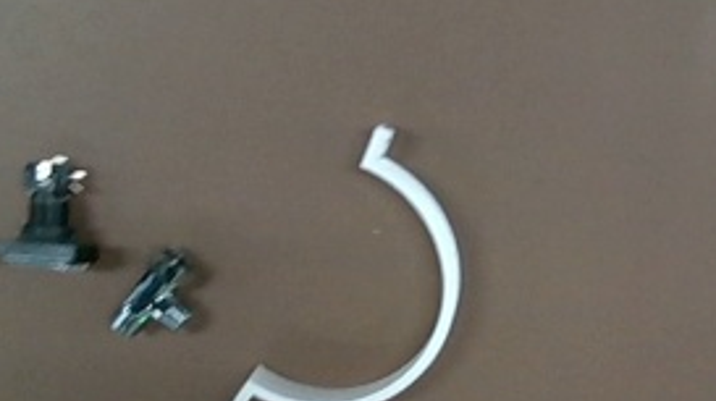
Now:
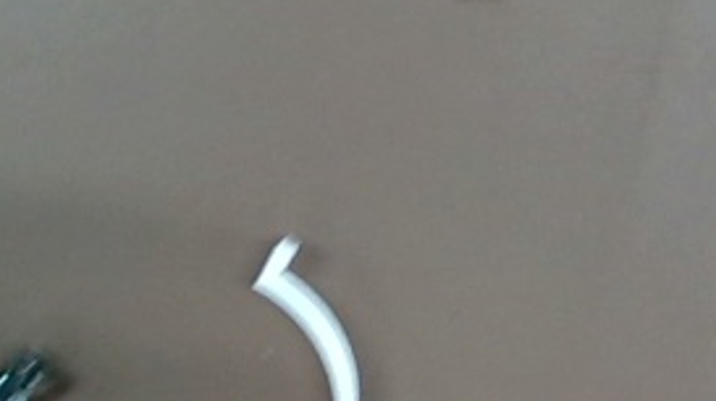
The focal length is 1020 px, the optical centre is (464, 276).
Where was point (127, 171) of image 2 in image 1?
[240, 80]
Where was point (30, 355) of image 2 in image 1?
[172, 253]
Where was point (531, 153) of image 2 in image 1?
[594, 24]
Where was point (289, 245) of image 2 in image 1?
[385, 131]
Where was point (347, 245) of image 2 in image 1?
[437, 126]
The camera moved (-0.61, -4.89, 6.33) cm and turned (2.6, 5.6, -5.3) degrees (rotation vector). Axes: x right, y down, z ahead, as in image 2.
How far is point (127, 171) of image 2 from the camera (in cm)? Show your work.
Same point in image 1: (240, 80)
Lens distortion: small
Corrected for the turn = (240, 80) rotated by (-2.6, -5.6, 5.3) degrees = (153, 98)
Disparity in y = 98 - 171 = -73 px
Pixels from centre = 98 - 276 = -178 px
Depth = (focal length × move down - pixels from centre × move ahead) / disparity = (1020 × (-4.89) - (-178) × 6.33) / (-73) = (-4987.8 - (-1126.74)) / (-73) = -3861.06 / (-73) = 52.9 cm
